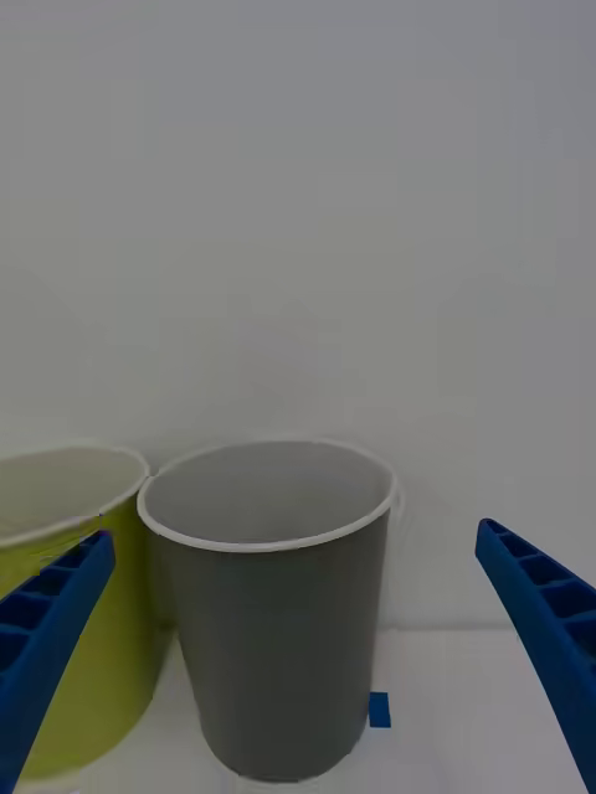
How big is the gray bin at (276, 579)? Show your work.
Physical size ≈ 28.2 cm
Edge pixels: (252, 443), (343, 756)
Size in pixels = √((343 - 252)² + (756 - 443)²) = 326 px
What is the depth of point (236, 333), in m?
0.476
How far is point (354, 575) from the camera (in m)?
0.343
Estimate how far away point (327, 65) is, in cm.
41.7
